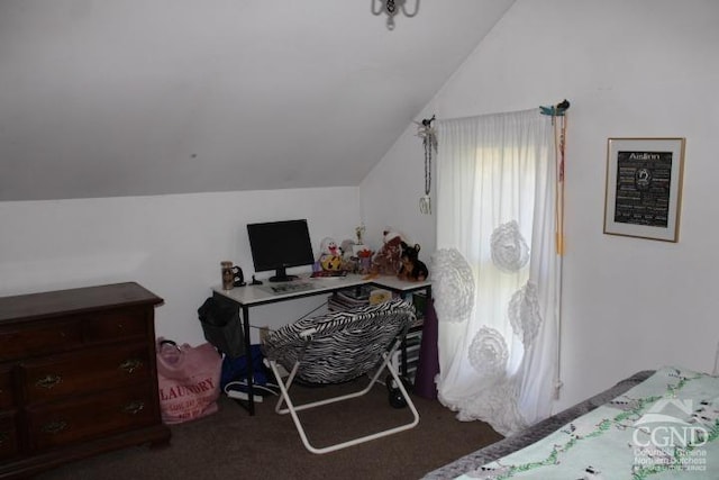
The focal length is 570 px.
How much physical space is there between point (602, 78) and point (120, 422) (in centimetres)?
306

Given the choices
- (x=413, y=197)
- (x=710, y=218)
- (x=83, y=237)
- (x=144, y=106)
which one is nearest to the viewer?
(x=710, y=218)

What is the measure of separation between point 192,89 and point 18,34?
0.83m

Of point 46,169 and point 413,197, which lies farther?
point 413,197

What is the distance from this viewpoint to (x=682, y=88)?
252 cm

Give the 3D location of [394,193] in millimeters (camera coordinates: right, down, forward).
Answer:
(263, -343, 4270)

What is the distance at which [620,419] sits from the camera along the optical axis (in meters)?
1.81

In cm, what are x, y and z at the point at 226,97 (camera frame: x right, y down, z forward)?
(-73, -78, 313)

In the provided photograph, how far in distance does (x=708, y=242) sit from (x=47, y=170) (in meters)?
3.32

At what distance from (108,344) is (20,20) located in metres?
1.60

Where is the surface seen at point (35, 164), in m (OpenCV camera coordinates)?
(-1.74, -0.40, 3.07)

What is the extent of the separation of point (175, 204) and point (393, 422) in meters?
1.98

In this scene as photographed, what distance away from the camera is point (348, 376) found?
10.6ft

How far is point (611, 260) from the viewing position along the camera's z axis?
2.89 m

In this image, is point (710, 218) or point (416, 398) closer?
point (710, 218)

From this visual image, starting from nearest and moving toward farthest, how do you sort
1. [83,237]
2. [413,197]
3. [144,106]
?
[144,106] → [83,237] → [413,197]

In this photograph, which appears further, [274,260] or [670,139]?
[274,260]

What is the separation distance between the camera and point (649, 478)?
1520 millimetres

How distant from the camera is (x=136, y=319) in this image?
10.1 ft

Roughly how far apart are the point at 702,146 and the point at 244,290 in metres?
2.72

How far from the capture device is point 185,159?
3508 mm

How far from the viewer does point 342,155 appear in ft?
13.5

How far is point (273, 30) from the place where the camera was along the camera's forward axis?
2.79 meters
